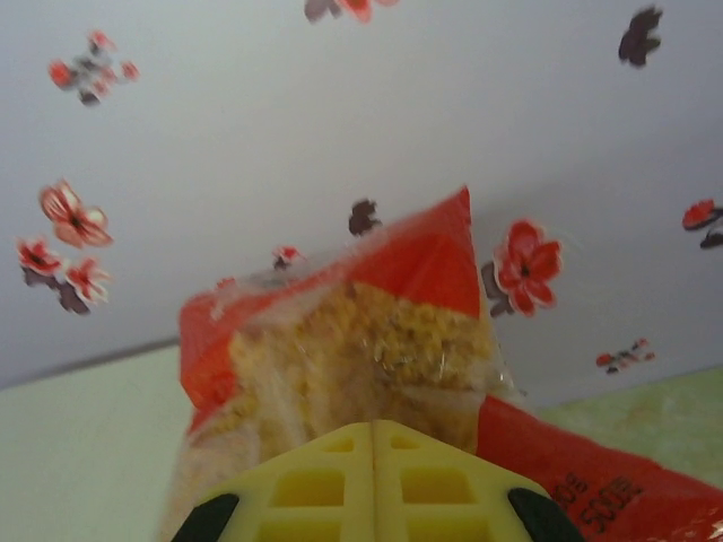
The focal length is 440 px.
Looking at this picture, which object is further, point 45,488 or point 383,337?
point 45,488

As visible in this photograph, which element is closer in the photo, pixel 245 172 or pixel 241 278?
pixel 245 172

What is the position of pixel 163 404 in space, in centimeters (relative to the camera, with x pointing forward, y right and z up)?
(25.4, -11.7, -7.7)

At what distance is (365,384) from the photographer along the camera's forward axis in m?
0.148

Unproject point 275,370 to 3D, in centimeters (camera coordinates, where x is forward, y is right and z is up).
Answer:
(15.9, -3.2, -3.6)

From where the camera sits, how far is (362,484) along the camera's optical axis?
6.6cm

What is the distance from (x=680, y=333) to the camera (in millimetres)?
509

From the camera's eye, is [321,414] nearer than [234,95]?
Yes

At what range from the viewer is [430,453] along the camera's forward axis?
0.075 m

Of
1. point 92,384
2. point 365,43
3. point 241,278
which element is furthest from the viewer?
point 241,278

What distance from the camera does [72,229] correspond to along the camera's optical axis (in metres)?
0.423

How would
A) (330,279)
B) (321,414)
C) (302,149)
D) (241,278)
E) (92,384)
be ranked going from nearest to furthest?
(321,414), (330,279), (92,384), (302,149), (241,278)

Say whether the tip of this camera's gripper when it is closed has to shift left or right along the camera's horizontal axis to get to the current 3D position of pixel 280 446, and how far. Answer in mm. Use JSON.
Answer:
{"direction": "left", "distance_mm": 29}

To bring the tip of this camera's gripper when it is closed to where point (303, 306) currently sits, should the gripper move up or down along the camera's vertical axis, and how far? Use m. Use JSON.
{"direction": "up", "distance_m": 0.023}

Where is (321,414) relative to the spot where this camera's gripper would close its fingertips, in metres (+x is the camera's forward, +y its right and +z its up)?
(0.049, -0.016, -0.010)

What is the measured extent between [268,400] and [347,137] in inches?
10.99

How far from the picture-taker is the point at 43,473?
0.237 meters

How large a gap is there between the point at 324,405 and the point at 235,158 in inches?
11.96

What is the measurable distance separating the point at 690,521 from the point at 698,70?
0.403 m

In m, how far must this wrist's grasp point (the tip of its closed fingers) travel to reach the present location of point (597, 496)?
0.051

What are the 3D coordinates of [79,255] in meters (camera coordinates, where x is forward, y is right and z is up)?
(0.438, -0.286, 0.016)

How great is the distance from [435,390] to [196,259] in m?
0.360

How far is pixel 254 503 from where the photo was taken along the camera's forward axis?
6.1 centimetres

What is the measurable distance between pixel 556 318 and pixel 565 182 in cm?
16.4

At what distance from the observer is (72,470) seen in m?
0.232

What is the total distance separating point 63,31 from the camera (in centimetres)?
33.6

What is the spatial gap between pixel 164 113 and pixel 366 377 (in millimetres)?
326
